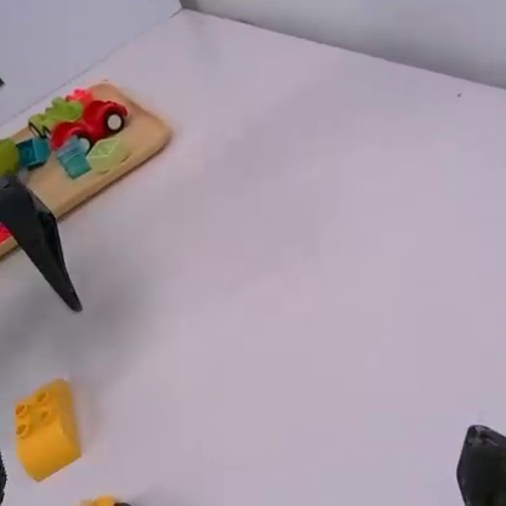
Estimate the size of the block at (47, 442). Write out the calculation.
Actual size ≈ 5.4 cm
Opposite edges: (38, 388), (52, 472)
Apparent size = √((52 - 38)² + (472 - 388)²) = 85 px
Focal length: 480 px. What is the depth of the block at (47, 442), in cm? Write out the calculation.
Depth = focal length · actual size / apparent size = 480 · 5.4 / 85 = 30.5 cm
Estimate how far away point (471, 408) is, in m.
0.23
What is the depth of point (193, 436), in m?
0.28
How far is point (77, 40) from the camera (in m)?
0.75
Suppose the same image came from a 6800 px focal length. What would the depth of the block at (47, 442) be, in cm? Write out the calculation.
Depth = focal length · actual size / apparent size = 6800 · 5.4 / 85 = 432.0 cm
